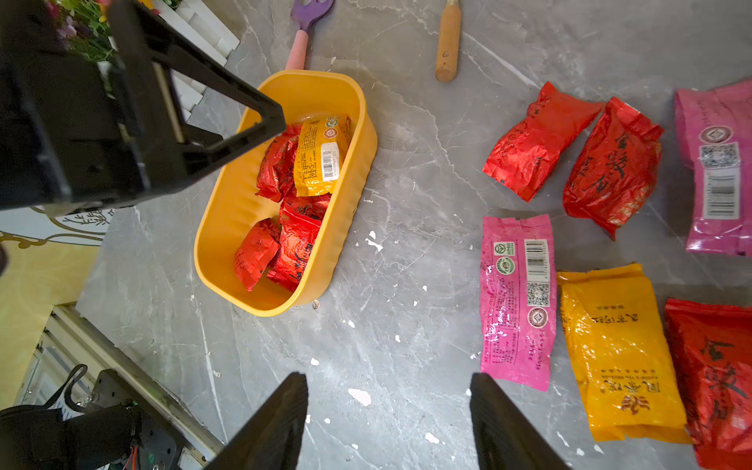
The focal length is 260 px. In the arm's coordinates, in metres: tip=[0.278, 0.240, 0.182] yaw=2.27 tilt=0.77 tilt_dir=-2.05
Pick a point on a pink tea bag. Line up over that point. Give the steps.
Pink tea bag: pixel (518, 271)
Going straight down, the gripper lands at: (448, 336)
Error right in the picture ≈ 0.062 m
Error up in the picture ≈ 0.052 m
Picture right, in the arm's axes = (cos(yaw), sin(yaw)) = (cos(2.27), sin(2.27)) = (-0.644, 0.765)
Picture up, in the arm's axes = (-sin(yaw), cos(yaw)) = (-0.765, -0.644)
Move = error right · picture right + error up · picture up = 0.062 · (-0.644, 0.765) + 0.052 · (-0.765, -0.644) = (-0.080, 0.014) m
New position = tip + move = (0.278, 0.240) + (-0.080, 0.014) = (0.198, 0.254) m
Length of the move = √((-0.080)² + 0.014²) = 0.081 m
Lined up to begin with (within 0.02 m)? 0.081 ≥ 0.02, so no
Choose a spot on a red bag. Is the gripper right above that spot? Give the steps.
Red bag: pixel (523, 159)
Going straight down, the gripper lands at: (448, 336)
Error right in the picture ≈ 0.077 m
Error up in the picture ≈ 0.147 m
Picture right, in the arm's axes = (cos(yaw), sin(yaw)) = (cos(2.27), sin(2.27)) = (-0.644, 0.765)
Picture up, in the arm's axes = (-sin(yaw), cos(yaw)) = (-0.765, -0.644)
Move = error right · picture right + error up · picture up = 0.077 · (-0.644, 0.765) + 0.147 · (-0.765, -0.644) = (-0.162, -0.036) m
New position = tip + move = (0.278, 0.240) + (-0.162, -0.036) = (0.116, 0.204) m
Length of the move = √((-0.162)² + (-0.036)²) = 0.166 m
Lined up (within 0.02 m)? 0.166 ≥ 0.02, so no
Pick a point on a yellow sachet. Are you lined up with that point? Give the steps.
Yellow sachet: pixel (617, 346)
Going straight down, the gripper lands at: (448, 336)
Error right in the picture ≈ 0.119 m
Error up in the picture ≈ 0.002 m
Picture right, in the arm's axes = (cos(yaw), sin(yaw)) = (cos(2.27), sin(2.27)) = (-0.644, 0.765)
Picture up, in the arm's axes = (-sin(yaw), cos(yaw)) = (-0.765, -0.644)
Move = error right · picture right + error up · picture up = 0.119 · (-0.644, 0.765) + 0.002 · (-0.765, -0.644) = (-0.078, 0.090) m
New position = tip + move = (0.278, 0.240) + (-0.078, 0.090) = (0.200, 0.330) m
Length of the move = √((-0.078)² + 0.090²) = 0.119 m
Lined up (within 0.02 m)? 0.119 ≥ 0.02, so no
